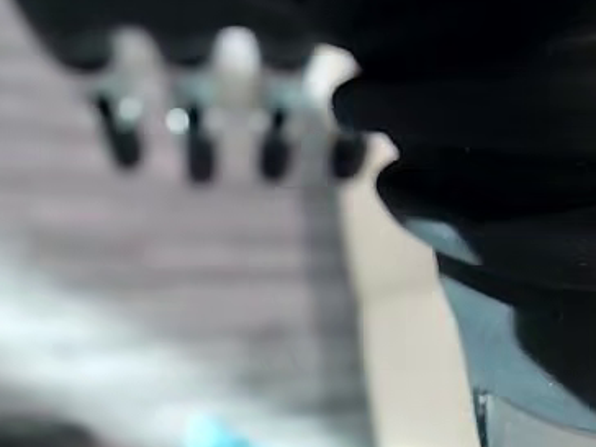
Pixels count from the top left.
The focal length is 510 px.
**Estimate the camera's range to the surface at (x=293, y=249). Give it in centimeters. No need to be exact. Digits only.**
72

**Which one is more distant from the lens: the surface at (x=542, y=338) or the surface at (x=234, y=397)?**
surface at (x=234, y=397)

**Depth estimate for the surface at (x=288, y=262), please. Give it in centimeters. No need to be exact. Digits only.**
71

**Ranking the surface at (x=295, y=282) and the surface at (x=488, y=393) by distance from the camera, which comes out farther?**
surface at (x=295, y=282)

**How far off is the surface at (x=316, y=292) from whoever took this picture? Give it in centimeters. No need to be exact. Digits only.**
72

**In three-dimensional space, how far apart are the surface at (x=316, y=292) and the surface at (x=293, y=249)? Give it in centimeters. No need to be exact. Digits only.**
7

